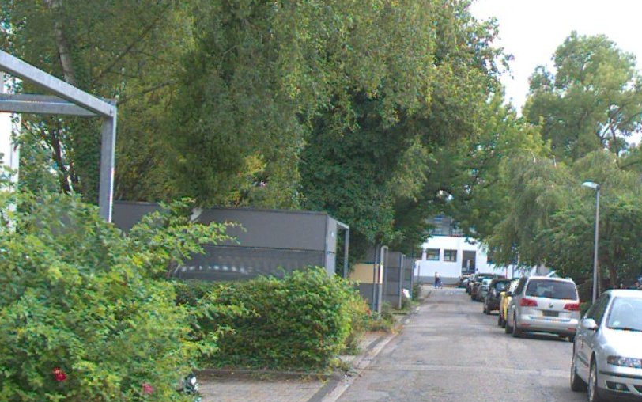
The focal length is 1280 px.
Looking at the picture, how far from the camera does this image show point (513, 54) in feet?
116

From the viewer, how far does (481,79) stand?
33785 mm

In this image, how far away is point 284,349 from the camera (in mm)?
18340

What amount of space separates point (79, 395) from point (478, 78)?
2850 centimetres

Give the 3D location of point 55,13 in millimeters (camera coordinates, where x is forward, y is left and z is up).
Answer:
(18970, 3721, 2528)

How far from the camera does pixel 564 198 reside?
49.2m

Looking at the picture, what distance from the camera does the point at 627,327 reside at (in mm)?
15447

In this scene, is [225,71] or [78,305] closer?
[78,305]

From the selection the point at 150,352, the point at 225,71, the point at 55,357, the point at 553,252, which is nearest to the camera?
the point at 55,357

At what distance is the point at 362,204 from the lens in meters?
33.6

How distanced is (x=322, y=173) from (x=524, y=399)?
61.2 feet

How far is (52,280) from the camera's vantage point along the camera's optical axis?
641 centimetres

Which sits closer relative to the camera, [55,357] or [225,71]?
[55,357]

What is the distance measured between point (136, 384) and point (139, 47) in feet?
47.8

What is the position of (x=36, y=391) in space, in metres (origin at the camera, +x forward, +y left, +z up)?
(6.00, 1.28, -0.83)

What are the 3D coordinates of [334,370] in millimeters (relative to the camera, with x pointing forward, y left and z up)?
(18577, -201, -2349)

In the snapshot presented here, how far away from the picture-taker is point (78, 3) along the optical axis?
740 inches

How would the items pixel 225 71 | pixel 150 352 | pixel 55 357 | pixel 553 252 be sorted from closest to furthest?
pixel 55 357 → pixel 150 352 → pixel 225 71 → pixel 553 252

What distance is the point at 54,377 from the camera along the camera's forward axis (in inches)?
238

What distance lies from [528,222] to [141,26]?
31414 mm

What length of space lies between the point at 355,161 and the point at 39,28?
1432 centimetres

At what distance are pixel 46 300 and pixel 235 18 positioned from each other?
42.8 ft
